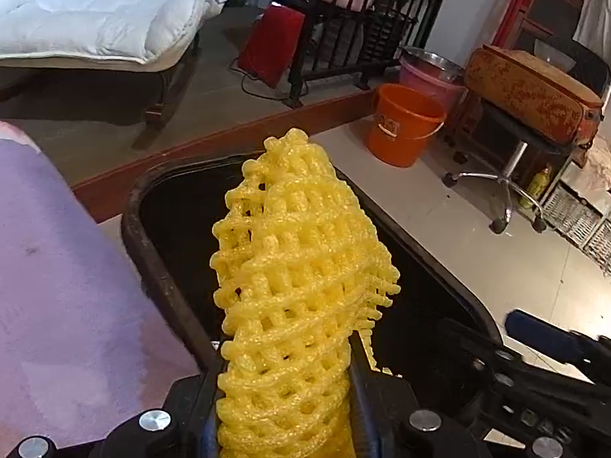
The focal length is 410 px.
**Would a person facing the camera need to reach to their left to get the dark bin at (175, 206)?**
No.

**Is the orange bucket at (406, 115) most distant from the left or right edge of the photo?**
Left.

**Does dragging the dark bin at (175, 206) leftward take it away from the middle of the image?**
Yes.

